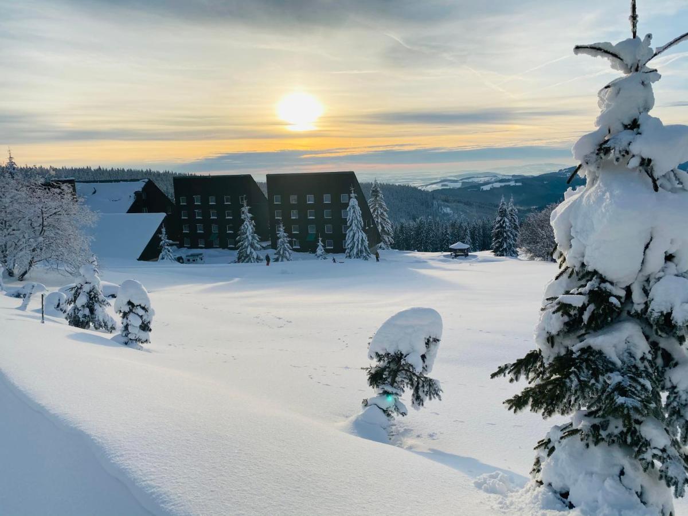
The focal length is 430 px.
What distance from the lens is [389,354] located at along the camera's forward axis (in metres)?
8.30

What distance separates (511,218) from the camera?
66250 millimetres

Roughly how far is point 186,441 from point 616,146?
5.22m

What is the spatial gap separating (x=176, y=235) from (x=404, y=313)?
56818mm

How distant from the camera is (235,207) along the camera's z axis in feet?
189

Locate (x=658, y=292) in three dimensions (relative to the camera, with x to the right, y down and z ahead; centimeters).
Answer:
(302, 33, 417)

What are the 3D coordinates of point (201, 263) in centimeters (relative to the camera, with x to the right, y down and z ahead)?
(-1787, 68, 5444)

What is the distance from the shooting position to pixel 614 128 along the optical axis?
4.58 meters

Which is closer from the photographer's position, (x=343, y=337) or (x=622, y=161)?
(x=622, y=161)

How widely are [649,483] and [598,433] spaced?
0.55 m

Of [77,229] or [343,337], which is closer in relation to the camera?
[343,337]

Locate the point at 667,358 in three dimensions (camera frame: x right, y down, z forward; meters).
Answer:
(3.36, 1.04, 4.51)

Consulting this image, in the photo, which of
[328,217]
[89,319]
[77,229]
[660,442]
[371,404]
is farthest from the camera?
[328,217]

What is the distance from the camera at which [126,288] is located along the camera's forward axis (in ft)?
45.2

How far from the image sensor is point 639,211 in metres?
4.21

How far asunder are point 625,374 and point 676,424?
0.65 m

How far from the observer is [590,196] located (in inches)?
183

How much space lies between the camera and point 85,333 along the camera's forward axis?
12234mm

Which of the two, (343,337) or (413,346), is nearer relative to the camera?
(413,346)

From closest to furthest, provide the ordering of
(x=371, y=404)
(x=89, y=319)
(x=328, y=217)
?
(x=371, y=404), (x=89, y=319), (x=328, y=217)

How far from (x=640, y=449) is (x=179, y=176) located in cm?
6306

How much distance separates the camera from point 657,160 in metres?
4.24

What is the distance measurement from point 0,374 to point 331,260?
4124 cm
